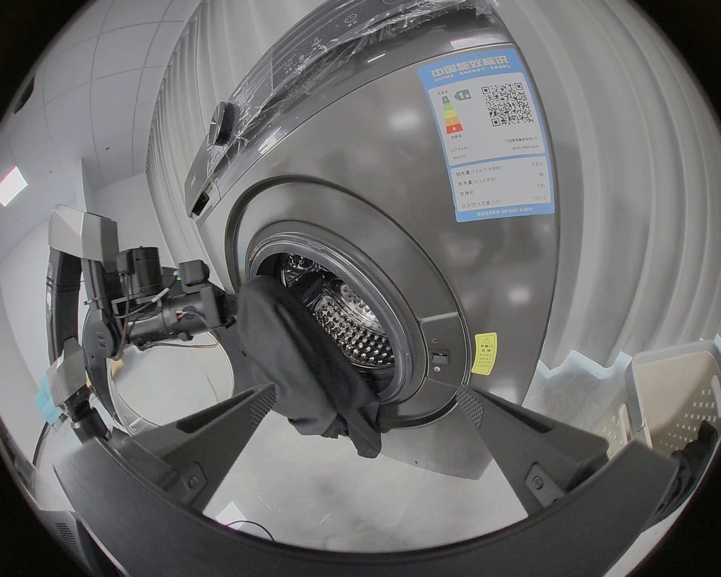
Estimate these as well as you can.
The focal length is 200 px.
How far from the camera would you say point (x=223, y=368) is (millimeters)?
351
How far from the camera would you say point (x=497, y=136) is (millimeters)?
84
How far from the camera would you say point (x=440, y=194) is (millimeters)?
121
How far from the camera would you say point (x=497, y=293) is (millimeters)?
132
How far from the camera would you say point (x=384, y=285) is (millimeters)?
196
